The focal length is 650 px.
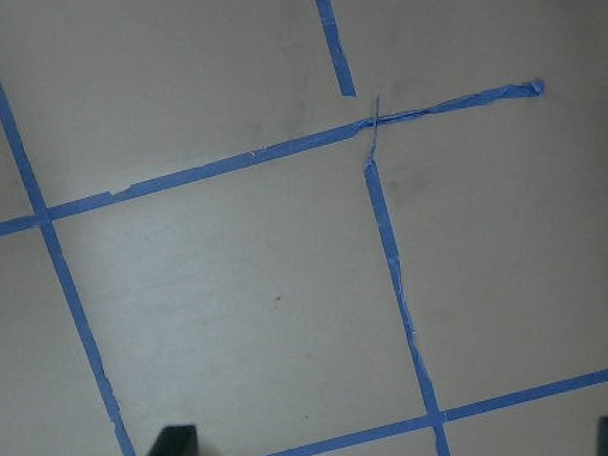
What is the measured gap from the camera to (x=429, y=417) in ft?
1.73

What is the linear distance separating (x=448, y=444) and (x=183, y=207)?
0.28m

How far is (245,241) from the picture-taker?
498 mm

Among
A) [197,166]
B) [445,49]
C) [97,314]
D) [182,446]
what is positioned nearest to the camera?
[182,446]

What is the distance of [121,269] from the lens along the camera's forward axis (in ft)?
1.67

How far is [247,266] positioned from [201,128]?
10.9cm

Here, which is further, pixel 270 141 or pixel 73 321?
pixel 73 321

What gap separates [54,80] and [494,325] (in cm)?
37.5

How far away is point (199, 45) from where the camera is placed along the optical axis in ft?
1.52

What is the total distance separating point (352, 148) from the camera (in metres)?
0.48

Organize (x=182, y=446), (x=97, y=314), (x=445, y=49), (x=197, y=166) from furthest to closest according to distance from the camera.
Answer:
(x=97, y=314), (x=197, y=166), (x=445, y=49), (x=182, y=446)

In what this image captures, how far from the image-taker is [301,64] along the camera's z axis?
1.521 ft

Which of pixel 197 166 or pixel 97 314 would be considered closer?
pixel 197 166

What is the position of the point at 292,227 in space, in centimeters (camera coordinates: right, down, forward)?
(-0.9, -0.1, 49.4)

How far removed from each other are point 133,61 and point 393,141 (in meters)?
0.20

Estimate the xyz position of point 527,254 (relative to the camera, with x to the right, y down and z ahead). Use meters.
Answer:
(0.170, 0.020, 0.489)

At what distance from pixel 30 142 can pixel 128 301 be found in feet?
0.45

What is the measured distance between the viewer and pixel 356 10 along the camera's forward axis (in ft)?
1.49

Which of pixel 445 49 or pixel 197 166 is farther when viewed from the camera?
pixel 197 166

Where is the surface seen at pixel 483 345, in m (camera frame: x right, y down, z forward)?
(0.141, 0.092, 0.509)

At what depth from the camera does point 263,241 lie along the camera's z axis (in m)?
0.50

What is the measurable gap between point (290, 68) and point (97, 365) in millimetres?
276

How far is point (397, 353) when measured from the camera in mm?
514
